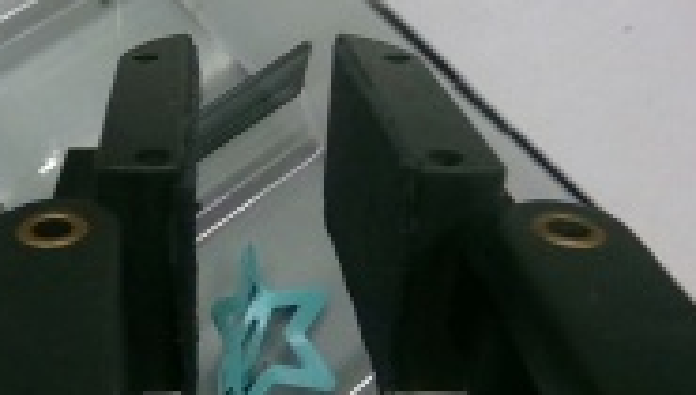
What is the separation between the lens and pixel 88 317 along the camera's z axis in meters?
0.06

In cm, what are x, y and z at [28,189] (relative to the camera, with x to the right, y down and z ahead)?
(-6.1, -0.1, 14.8)

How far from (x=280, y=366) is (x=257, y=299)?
0.01 meters

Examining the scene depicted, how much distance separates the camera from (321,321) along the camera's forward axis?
0.15 m

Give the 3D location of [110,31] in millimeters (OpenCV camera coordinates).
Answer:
(-50, -35, 166)

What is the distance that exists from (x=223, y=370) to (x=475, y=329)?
6.9cm

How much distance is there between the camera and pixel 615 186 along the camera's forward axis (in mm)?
179

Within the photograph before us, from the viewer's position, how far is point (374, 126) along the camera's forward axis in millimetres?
88

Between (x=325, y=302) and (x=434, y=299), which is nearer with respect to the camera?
(x=434, y=299)

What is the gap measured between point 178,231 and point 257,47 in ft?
0.28

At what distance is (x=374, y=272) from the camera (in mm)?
91

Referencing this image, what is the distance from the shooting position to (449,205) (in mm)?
80

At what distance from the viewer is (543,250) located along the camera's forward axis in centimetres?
7.4

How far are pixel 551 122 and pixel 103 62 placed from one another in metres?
0.10

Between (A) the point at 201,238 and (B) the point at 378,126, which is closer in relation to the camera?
(B) the point at 378,126

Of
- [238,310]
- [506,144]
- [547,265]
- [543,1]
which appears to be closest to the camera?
[547,265]

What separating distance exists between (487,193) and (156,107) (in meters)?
0.04

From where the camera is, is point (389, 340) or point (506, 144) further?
point (506, 144)

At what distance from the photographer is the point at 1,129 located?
0.15m

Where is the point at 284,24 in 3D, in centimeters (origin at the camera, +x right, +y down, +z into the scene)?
(-1.2, -3.1, 14.6)

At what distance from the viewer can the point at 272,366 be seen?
0.14 metres

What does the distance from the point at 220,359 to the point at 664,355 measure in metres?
0.09

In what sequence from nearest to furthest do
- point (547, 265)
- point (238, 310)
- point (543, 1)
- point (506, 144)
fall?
point (547, 265), point (506, 144), point (238, 310), point (543, 1)
